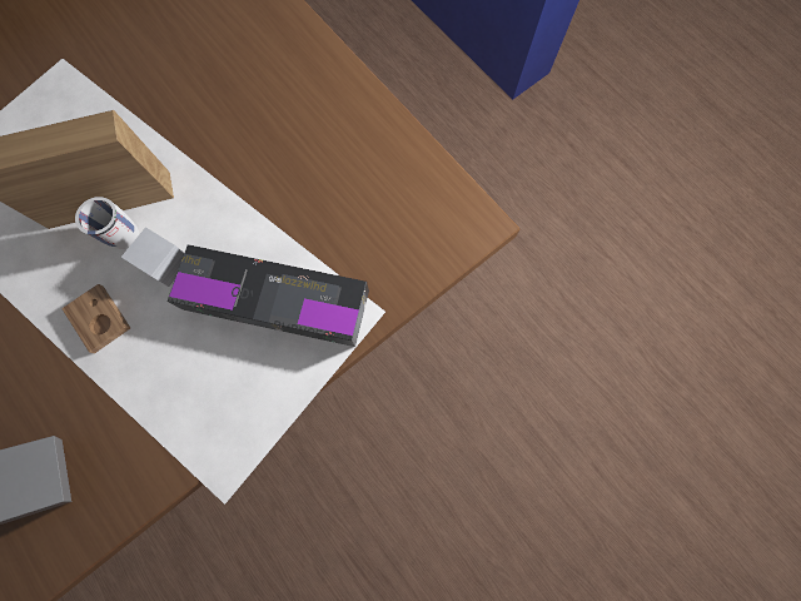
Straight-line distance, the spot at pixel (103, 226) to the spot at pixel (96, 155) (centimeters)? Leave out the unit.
11
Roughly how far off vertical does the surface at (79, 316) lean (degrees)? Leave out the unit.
90
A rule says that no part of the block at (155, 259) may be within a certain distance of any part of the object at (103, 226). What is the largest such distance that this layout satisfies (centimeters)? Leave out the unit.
2
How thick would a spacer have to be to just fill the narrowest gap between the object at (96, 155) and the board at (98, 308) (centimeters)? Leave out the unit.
9
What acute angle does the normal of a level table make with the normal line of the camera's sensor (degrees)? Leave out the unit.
15
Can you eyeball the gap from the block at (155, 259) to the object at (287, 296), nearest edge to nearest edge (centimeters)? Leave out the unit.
1
